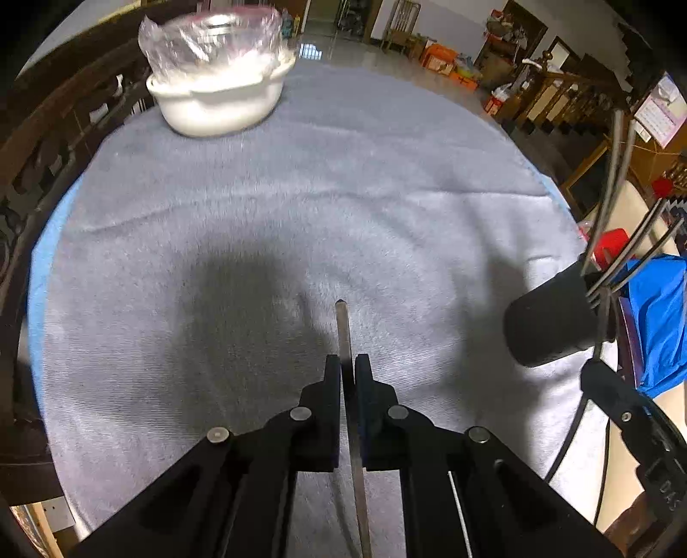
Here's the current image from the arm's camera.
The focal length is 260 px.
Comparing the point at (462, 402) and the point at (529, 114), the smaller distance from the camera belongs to the point at (462, 402).
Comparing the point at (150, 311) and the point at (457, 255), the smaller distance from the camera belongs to the point at (150, 311).
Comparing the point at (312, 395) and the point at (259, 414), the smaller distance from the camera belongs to the point at (312, 395).
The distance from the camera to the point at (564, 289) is 15.6 centimetres.
